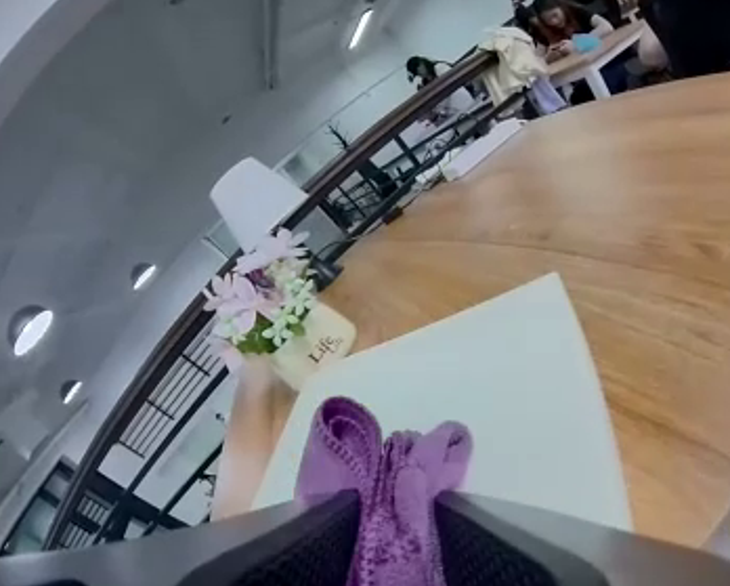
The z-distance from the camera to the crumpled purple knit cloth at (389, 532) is 7 centimetres.
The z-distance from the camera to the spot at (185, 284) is 575 centimetres.
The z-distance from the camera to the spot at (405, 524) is 8 centimetres.
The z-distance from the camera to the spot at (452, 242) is 48 centimetres.
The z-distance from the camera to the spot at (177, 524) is 117 centimetres.
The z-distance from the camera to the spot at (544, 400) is 12 centimetres.
